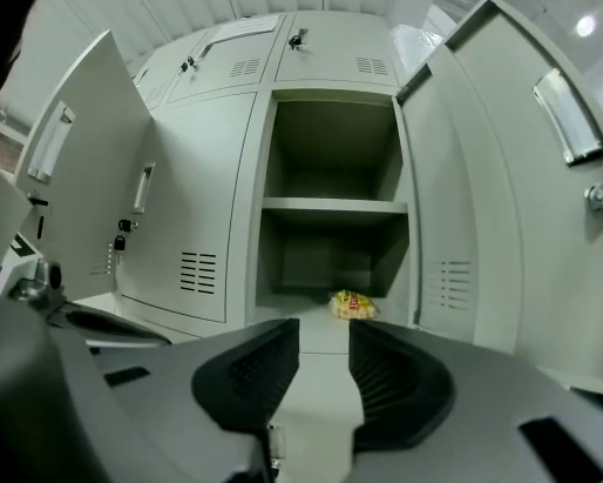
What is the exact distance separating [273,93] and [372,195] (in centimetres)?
46.2

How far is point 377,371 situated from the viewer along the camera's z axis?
76 millimetres

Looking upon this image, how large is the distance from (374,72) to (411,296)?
0.444 metres

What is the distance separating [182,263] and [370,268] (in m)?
0.578

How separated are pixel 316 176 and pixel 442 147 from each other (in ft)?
1.687

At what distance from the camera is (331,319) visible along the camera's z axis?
293mm

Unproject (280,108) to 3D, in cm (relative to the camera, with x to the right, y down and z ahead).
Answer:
(-4.9, -27.9, 31.9)

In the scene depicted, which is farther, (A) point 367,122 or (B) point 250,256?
(A) point 367,122

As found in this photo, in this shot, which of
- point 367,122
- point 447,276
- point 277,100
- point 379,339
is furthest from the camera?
point 367,122

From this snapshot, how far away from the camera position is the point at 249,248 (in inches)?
10.11

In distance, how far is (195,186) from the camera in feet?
0.890

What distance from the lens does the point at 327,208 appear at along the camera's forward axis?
0.983ft

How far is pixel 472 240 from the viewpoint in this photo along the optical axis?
0.143m

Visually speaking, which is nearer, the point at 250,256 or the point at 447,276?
the point at 447,276

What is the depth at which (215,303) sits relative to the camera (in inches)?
9.77

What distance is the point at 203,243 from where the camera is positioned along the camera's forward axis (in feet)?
0.851

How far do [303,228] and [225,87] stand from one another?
1.456ft

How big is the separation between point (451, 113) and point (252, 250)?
0.341 m

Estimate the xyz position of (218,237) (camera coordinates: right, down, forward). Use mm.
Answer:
(-125, -4, 257)

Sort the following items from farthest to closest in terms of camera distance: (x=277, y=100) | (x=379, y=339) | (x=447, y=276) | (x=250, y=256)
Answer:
(x=277, y=100)
(x=250, y=256)
(x=447, y=276)
(x=379, y=339)

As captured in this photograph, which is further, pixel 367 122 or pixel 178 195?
pixel 367 122

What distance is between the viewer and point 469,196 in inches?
5.65

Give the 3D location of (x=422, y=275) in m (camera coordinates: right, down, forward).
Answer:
(0.174, 0.052, 0.220)
